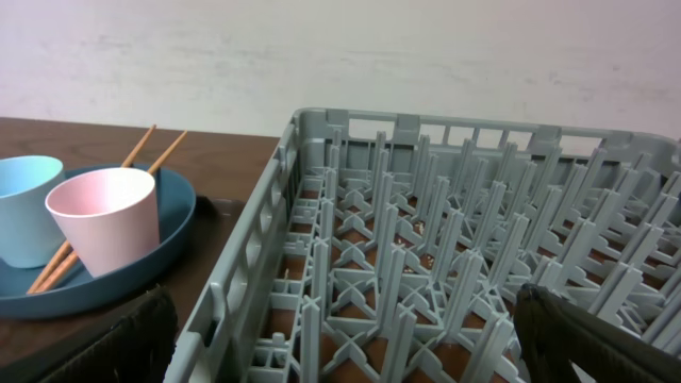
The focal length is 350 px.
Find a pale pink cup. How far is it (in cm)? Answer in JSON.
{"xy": [100, 203], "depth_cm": 30.2}
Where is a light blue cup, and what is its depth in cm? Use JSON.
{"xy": [32, 173], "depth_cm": 31.3}
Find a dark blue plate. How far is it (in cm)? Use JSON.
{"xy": [81, 293], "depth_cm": 24.9}
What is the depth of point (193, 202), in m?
0.353
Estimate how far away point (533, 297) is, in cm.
8.3
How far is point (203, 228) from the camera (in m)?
0.379
